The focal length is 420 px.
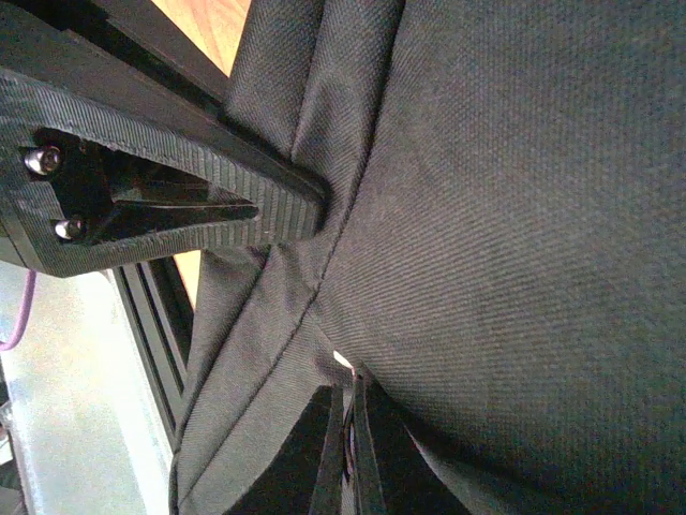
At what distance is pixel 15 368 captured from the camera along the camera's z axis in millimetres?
597

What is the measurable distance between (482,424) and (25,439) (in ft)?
2.407

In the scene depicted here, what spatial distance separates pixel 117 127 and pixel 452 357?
0.081 meters

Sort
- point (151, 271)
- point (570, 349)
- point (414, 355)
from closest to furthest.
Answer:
point (570, 349) → point (414, 355) → point (151, 271)

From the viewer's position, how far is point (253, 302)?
13.0 centimetres

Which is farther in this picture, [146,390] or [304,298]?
[146,390]

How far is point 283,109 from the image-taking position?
95mm

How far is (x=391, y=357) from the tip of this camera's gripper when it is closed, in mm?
15

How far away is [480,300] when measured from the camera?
0.256 feet

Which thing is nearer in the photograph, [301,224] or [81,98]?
[81,98]

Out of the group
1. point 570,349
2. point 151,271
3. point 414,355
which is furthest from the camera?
point 151,271

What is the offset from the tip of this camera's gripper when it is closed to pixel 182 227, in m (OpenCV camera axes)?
(-0.042, -0.041, 0.012)

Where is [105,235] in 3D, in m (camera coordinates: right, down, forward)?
(-0.062, -0.006, 0.109)

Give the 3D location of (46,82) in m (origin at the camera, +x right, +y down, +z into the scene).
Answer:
(-0.054, -0.032, 0.075)

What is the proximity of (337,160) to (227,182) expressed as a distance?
0.025m

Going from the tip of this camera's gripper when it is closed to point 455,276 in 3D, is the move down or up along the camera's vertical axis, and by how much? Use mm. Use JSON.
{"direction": "up", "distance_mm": 30}

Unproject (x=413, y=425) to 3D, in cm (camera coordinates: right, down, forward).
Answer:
(1.6, 3.9, 9.8)

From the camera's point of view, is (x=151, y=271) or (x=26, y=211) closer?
(x=26, y=211)

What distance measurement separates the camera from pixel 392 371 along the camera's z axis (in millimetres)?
96

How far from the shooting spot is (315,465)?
0.062 meters

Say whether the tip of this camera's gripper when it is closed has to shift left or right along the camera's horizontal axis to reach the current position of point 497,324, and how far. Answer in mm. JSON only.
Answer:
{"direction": "right", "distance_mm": 27}

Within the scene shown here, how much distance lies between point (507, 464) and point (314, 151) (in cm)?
7.7

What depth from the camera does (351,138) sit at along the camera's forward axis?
91 mm

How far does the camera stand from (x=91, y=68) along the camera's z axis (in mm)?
84

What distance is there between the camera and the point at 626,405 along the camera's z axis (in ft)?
0.208

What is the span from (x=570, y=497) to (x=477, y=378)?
25 mm

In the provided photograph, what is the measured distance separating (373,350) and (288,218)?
3.7cm
